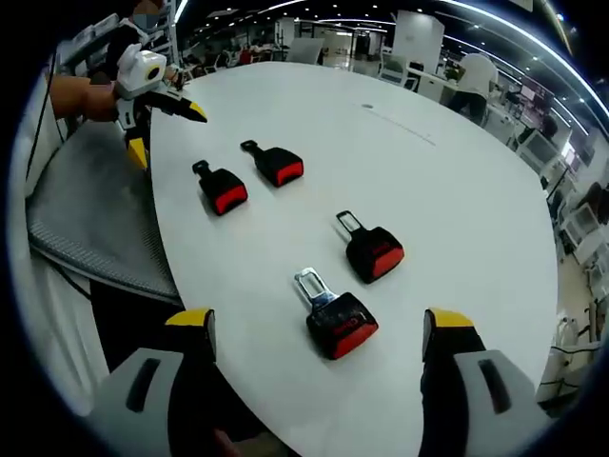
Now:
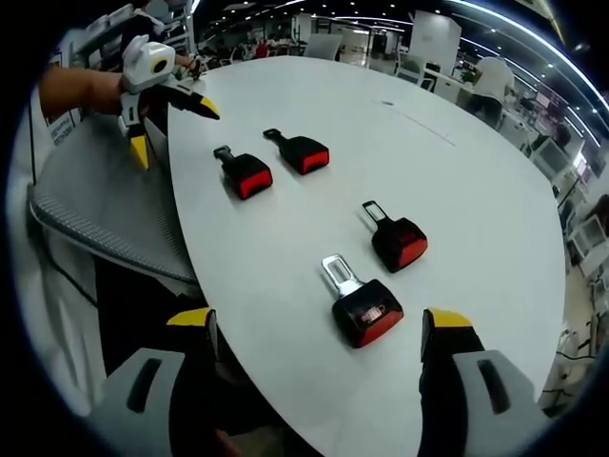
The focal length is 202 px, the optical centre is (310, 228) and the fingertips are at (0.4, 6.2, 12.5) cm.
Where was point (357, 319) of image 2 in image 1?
[331, 332]
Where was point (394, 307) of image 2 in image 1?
[367, 320]
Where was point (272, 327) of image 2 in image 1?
[250, 340]
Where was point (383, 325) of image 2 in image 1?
[356, 337]
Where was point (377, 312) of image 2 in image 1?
[349, 325]
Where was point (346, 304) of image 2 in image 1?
[320, 317]
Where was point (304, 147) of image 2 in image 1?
[279, 159]
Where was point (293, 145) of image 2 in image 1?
[268, 157]
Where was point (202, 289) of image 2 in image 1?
[184, 305]
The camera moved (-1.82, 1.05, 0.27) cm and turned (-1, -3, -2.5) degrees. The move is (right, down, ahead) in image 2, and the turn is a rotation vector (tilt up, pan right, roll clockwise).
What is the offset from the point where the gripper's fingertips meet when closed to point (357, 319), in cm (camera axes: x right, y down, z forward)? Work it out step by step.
Same point in image 1: (331, 332)
Lens distortion: too large to triangulate
Depth: about 15.0 cm
Right of the camera: about 3.9 cm
Down from the camera: about 7.5 cm
From the fingertips = (right, down, depth) - fingertips = (3.9, 7.5, 15.0) - (0.4, 6.2, 12.5) = (3.5, 1.3, 2.5) cm
Between the fingers? no
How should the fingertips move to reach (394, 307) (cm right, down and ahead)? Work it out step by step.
Same point in image 1: (367, 320)
Lens distortion: too large to triangulate
Depth: about 15.5 cm
Right of the camera: about 7.3 cm
Down from the camera: about 6.9 cm
From the fingertips = (right, down, depth) - fingertips = (7.3, 6.9, 15.5) - (0.4, 6.2, 12.5) = (6.9, 0.7, 3.0) cm
Between the fingers? no
